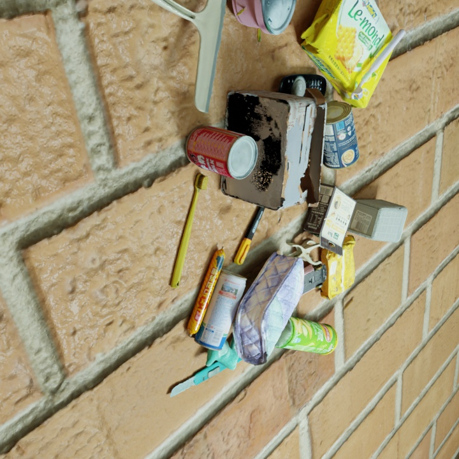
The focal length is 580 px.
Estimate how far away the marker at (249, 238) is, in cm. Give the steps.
Edges: (260, 206), (236, 264)
Physical span across the view ≈ 11.4 cm
Span in the image = √((260 − 236)² + (264 − 206)²) = 63 px
Depth = focal length × physical span / span in the image = 580 × 11.4 / 63 = 105.0 cm
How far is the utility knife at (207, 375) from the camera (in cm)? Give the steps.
Edges: (170, 392), (238, 361)
Physical span across the view ≈ 14.0 cm
Span in the image = √((238 − 170)² + (392 − 361)²) = 75 px
Depth = focal length × physical span / span in the image = 580 × 14.0 / 75 = 108.3 cm
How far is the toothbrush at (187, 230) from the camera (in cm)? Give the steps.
Edges: (202, 174), (175, 288)
Physical span across the view ≈ 18.7 cm
Span in the image = √((202 − 175)² + (288 − 174)²) = 117 px
Depth = focal length × physical span / span in the image = 580 × 18.7 / 117 = 92.7 cm
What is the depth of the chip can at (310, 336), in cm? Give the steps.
Edges: (282, 332), (337, 341)
Physical span across the view ≈ 12.1 cm
Span in the image = √((337 − 282)² + (341 − 332)²) = 56 px
Depth = focal length × physical span / span in the image = 580 × 12.1 / 56 = 125.3 cm
